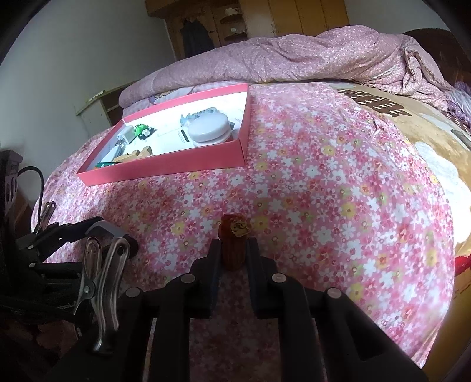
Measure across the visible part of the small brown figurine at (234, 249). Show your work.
Real size ~ 4.0 cm
Edges: (234, 214), (234, 270)
Apparent size = 270 - 214 = 56 px
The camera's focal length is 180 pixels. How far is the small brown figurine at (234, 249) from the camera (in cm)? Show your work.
Depth = focal length * real size / apparent size = 180 * 4.0 / 56 = 12.9 cm
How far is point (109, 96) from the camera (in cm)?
108.0
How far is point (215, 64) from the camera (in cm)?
61.5
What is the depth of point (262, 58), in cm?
56.4
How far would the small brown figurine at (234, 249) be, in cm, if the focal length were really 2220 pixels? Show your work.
Depth = focal length * real size / apparent size = 2220 * 4.0 / 56 = 158.6 cm
